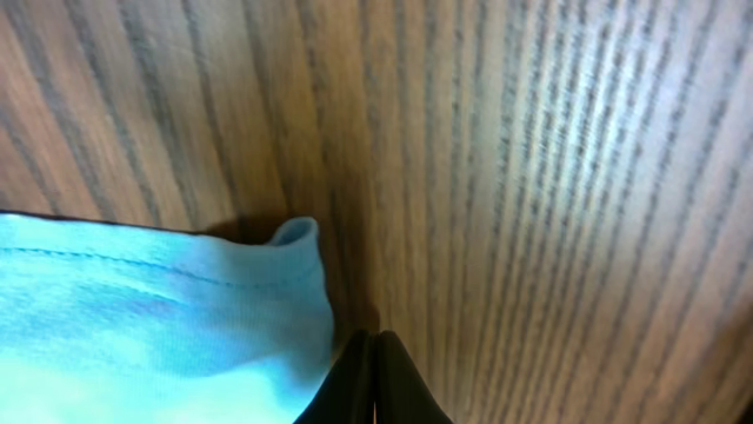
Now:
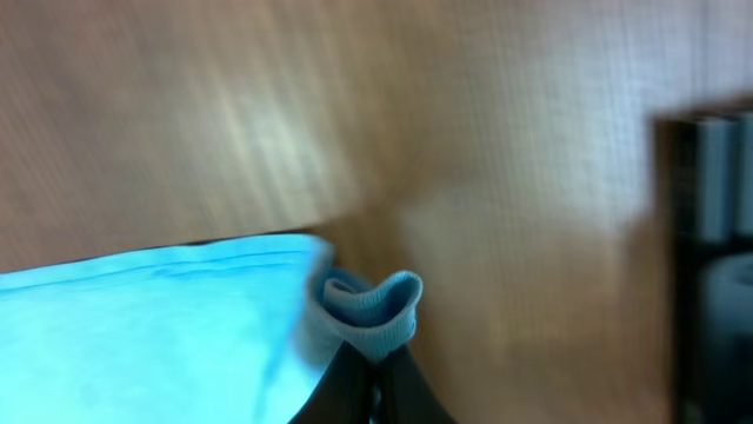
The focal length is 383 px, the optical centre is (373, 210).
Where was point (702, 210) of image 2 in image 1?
out of view
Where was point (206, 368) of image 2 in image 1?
out of view
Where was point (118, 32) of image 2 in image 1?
out of view
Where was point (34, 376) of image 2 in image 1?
out of view
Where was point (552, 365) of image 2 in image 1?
out of view
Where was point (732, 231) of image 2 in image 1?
out of view
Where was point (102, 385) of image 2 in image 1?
out of view
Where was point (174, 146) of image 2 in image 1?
out of view
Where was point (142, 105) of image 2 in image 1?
out of view
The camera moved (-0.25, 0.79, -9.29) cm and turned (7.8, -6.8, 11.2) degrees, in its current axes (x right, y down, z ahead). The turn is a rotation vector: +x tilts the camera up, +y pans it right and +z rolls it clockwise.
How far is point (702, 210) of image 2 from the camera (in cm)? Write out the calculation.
Same point in image 1: out of view, so can't triangulate
Depth ≈ 15.7 cm
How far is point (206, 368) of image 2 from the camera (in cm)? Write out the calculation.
Same point in image 1: out of view, so can't triangulate
Depth ≈ 20.1 cm
